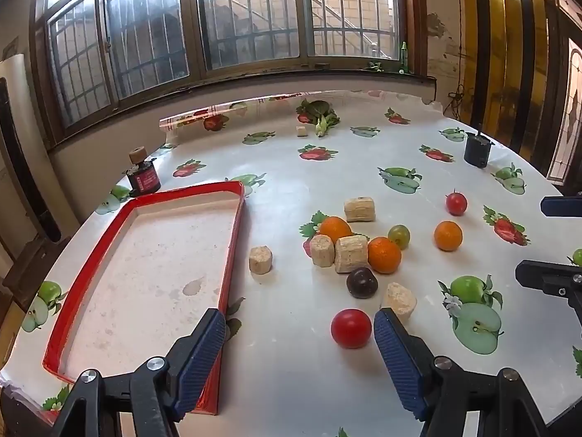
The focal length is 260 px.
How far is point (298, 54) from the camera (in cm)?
119.3
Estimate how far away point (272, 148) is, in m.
0.51
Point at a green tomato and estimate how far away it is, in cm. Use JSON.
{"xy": [400, 236], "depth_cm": 25.7}
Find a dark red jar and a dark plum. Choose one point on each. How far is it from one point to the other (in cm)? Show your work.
Dark red jar: at (143, 176), depth ≈ 39.3 cm
Dark plum: at (362, 281), depth ≈ 21.4 cm
Difference across the image ≈ 37.5 cm
Depth difference = 39.3 − 21.4 = 17.9 cm
Straight-line distance = √(difference across the image² + depth difference²) = √(37.5² + 17.9²) = 41.6 cm
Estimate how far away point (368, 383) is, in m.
0.17
